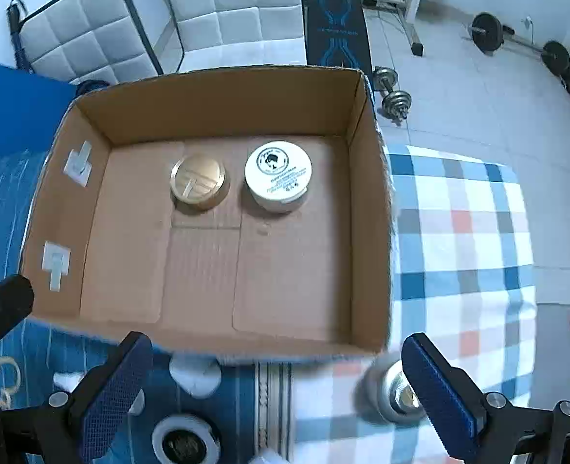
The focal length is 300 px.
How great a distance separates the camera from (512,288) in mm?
296

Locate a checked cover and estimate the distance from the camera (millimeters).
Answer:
(463, 249), 313 millimeters

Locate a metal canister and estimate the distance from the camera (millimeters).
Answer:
[390, 398], 233 millimeters

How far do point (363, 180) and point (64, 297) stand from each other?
1.166 feet

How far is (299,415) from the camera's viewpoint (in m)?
0.271

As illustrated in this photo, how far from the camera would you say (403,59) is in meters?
1.363

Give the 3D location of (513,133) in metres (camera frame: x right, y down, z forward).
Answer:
(1.259, -0.559, 1.232)

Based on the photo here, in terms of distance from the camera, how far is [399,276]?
0.309 m

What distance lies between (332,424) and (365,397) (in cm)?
4.6

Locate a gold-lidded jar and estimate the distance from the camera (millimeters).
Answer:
[198, 181], 317 millimeters

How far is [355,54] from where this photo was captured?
1164 millimetres

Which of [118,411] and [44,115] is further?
[44,115]

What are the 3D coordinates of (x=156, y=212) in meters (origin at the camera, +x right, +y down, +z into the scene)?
(-0.154, -0.025, 0.337)

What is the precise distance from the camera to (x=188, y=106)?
0.304 meters

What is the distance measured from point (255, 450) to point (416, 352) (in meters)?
0.266

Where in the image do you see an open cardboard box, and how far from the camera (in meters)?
(376, 230), 0.237 meters

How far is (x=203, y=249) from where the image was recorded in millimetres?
324

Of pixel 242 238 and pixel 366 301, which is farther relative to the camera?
pixel 242 238

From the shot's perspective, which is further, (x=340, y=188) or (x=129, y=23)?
(x=129, y=23)

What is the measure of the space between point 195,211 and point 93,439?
0.978 ft

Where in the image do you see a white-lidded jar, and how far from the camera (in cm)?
(277,175), 29.7 cm

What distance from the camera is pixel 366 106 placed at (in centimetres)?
25.5
